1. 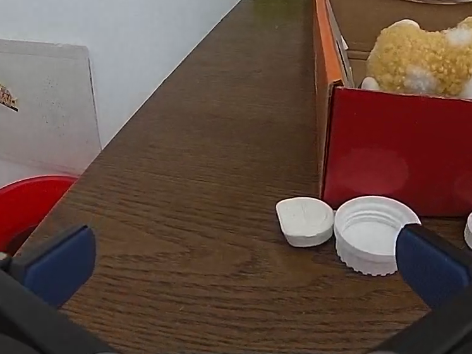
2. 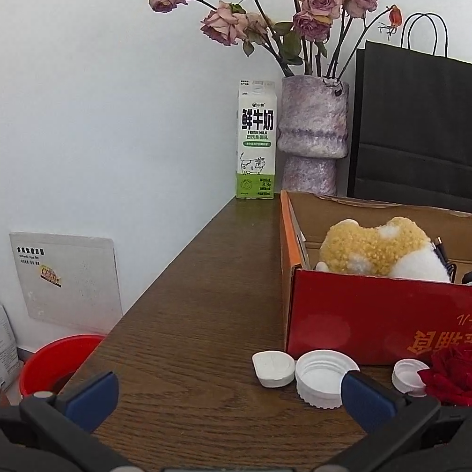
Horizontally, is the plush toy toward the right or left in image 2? right
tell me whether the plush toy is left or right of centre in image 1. right
